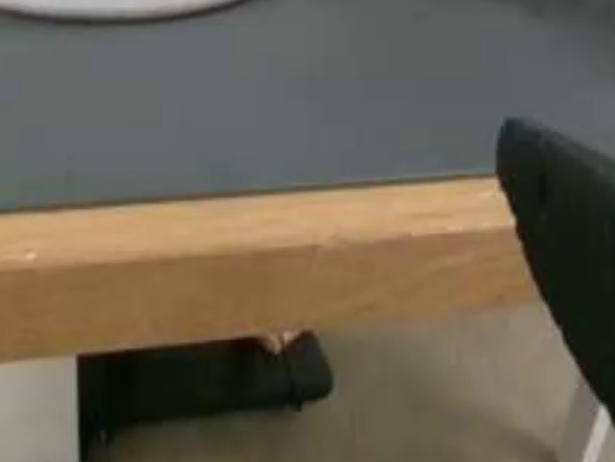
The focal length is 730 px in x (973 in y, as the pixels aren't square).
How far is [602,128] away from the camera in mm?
284

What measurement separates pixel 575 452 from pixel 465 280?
1.18 meters

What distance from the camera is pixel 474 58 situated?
31.6 centimetres

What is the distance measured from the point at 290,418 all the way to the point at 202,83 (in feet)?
3.52

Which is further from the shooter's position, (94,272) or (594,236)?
(94,272)

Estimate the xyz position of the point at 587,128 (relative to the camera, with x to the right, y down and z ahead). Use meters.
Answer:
(0.098, -0.029, 0.282)

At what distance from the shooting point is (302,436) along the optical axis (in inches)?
50.27

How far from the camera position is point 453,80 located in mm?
296

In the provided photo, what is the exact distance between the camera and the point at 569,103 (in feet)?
0.97

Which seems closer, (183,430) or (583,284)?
(583,284)

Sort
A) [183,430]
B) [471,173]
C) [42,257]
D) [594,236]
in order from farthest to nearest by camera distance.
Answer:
[183,430]
[471,173]
[42,257]
[594,236]

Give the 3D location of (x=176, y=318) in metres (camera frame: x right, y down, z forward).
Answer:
(-0.035, 0.017, 0.192)

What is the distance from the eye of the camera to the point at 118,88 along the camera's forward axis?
0.25 m

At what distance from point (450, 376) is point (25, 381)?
31.35 inches

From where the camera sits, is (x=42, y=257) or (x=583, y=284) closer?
(x=583, y=284)

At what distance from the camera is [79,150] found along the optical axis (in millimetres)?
214

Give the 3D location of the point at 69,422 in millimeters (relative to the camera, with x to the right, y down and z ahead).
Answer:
(-354, 215, 1049)

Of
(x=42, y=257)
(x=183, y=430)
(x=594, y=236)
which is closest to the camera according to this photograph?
(x=594, y=236)

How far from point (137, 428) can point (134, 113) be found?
1.04m

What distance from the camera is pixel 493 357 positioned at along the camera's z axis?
1508 mm

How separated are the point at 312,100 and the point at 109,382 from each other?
3.369 ft

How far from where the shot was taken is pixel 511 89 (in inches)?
11.72

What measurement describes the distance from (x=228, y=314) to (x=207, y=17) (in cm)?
14.6
